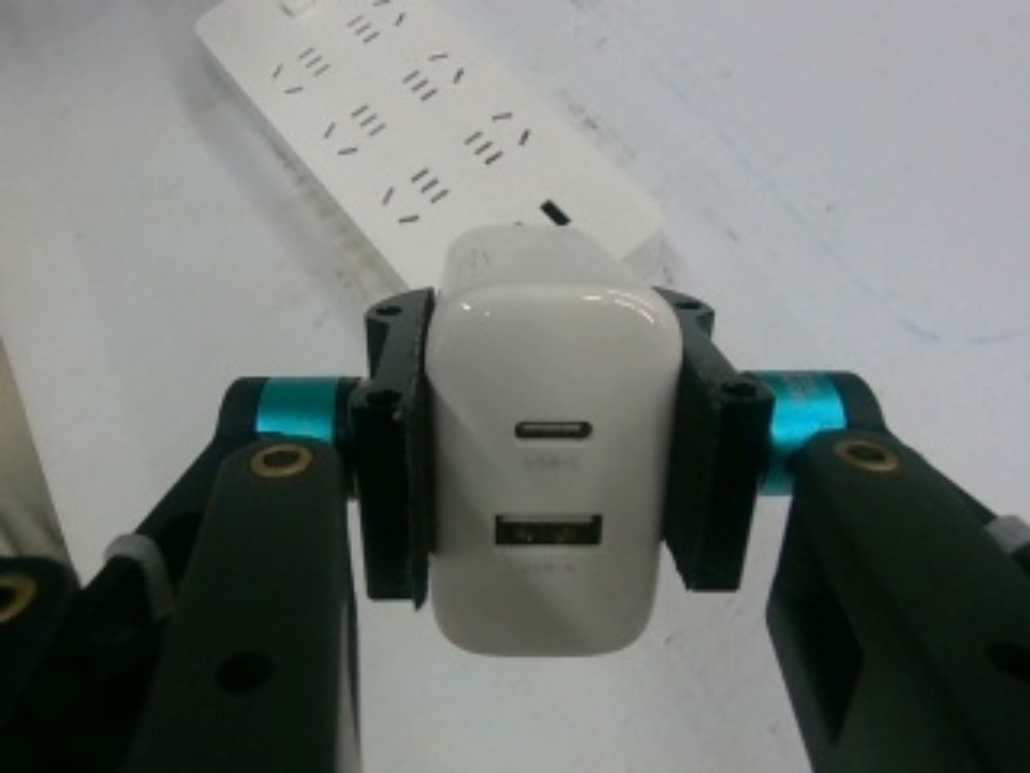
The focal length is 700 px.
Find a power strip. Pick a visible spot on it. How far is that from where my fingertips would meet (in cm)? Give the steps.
Where the fingertips would meet: pixel (530, 426), depth: about 11.2 cm
Power strip: pixel (423, 120), depth: about 27.1 cm
Forward = object depth - fingertip depth = 27.1 - 11.2 = 15.9 cm
Right of the fingertips: about -2.9 cm
Down from the fingertips: about -10.9 cm
Total distance = sqrt(forward^2 + right^2 + down^2) = sqrt(15.9^2 + (-2.9)^2 + (-10.9)^2) = 19.5 cm
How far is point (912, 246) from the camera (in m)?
0.259
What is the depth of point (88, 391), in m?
0.281
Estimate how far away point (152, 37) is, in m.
0.351
